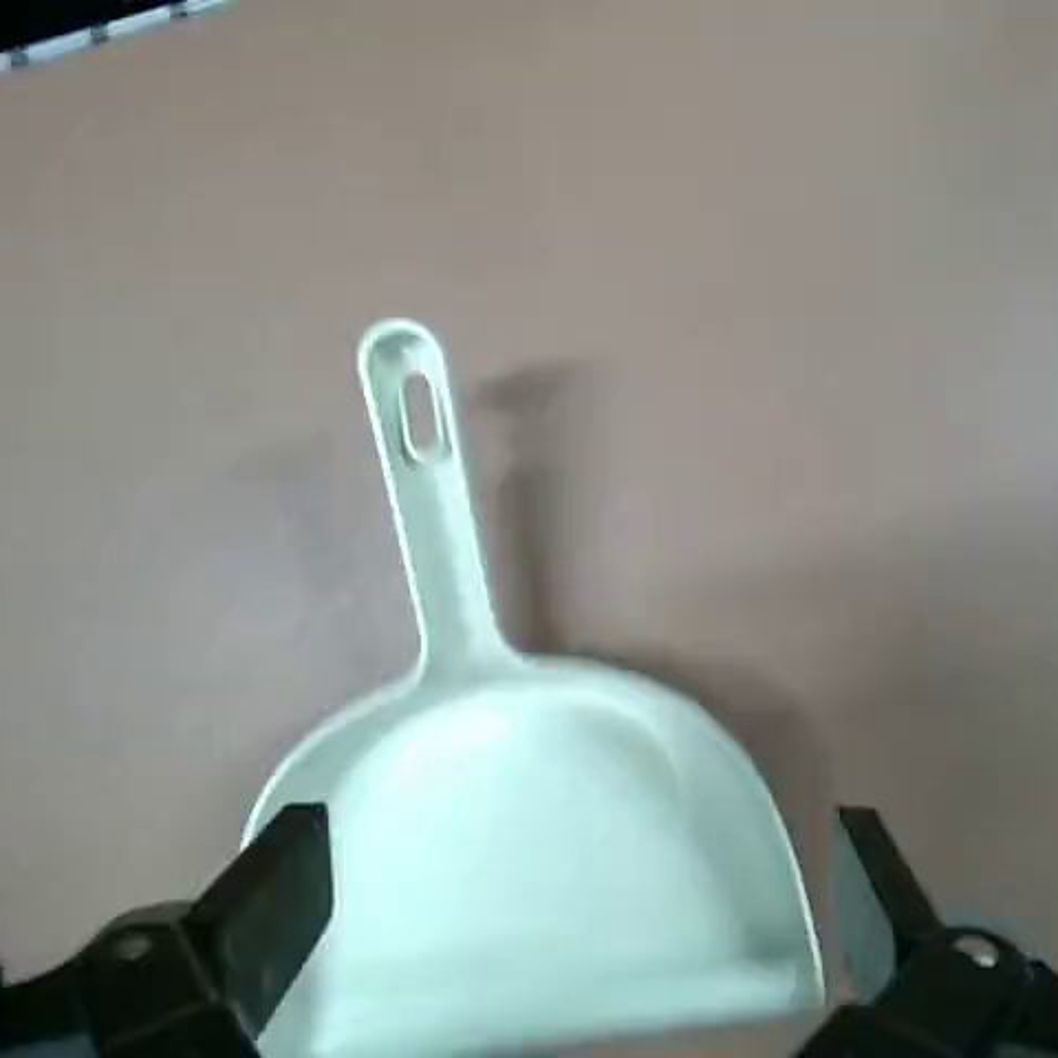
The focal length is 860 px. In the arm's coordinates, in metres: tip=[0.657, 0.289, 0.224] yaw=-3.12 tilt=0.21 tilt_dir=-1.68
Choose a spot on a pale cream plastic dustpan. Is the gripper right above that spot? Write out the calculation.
Pale cream plastic dustpan: at (567, 869)
Spot straight below the gripper: (608, 696)
Error right in the picture ≈ -0.019 m
Error up in the picture ≈ -0.076 m
Picture right, in the arm's axes = (cos(yaw), sin(yaw)) = (cos(-3.12), sin(-3.12)) = (-1.000, -0.022)
Picture up, in the arm's axes = (-sin(yaw), cos(yaw)) = (0.022, -1.000)
Move = error right · picture right + error up · picture up = -0.019 · (-1.000, -0.022) + (-0.076) · (0.022, -1.000) = (0.017, 0.076) m
New position = tip + move = (0.657, 0.289) + (0.017, 0.076) = (0.674, 0.365) m
Length of the move = √(0.017² + 0.076²) = 0.078 m
Lined up (within 0.02 m)? 0.078 ≥ 0.02, so no
